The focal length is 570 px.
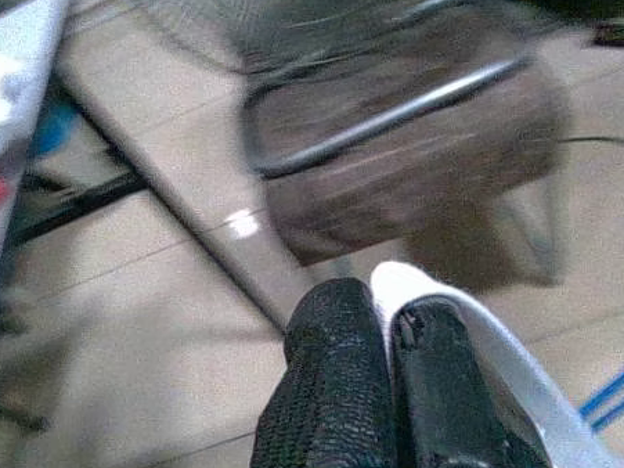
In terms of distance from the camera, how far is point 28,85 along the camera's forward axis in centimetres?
50.7

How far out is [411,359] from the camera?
0.068m

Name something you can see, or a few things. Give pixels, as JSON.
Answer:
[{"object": "cloth", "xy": [491, 359]}]

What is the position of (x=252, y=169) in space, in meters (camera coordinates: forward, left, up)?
(0.783, 0.082, 0.086)

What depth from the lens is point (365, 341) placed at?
0.072 metres

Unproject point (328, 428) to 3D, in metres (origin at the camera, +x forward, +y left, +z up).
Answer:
(0.059, -0.002, -0.021)

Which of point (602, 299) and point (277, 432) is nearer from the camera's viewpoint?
point (277, 432)

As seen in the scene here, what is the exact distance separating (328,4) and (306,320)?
0.662 meters

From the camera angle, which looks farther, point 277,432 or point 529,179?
point 529,179

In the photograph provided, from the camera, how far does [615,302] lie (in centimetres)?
89.8

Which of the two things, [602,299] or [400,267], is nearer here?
[400,267]

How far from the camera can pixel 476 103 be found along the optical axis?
712mm

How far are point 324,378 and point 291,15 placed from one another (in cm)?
66.5

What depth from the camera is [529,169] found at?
742mm

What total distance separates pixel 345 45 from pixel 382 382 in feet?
2.773

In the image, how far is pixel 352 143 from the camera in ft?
2.427

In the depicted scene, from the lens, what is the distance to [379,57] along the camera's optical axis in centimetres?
85.5
